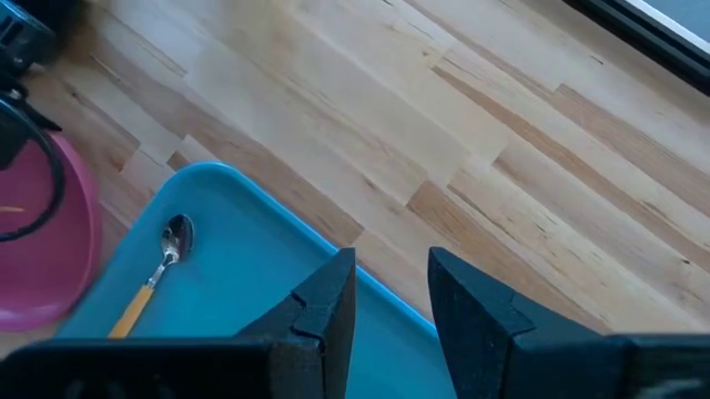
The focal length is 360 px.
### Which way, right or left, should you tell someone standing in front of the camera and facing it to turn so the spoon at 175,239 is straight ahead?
Right.

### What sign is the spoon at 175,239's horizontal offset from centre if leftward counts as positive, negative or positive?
Positive.

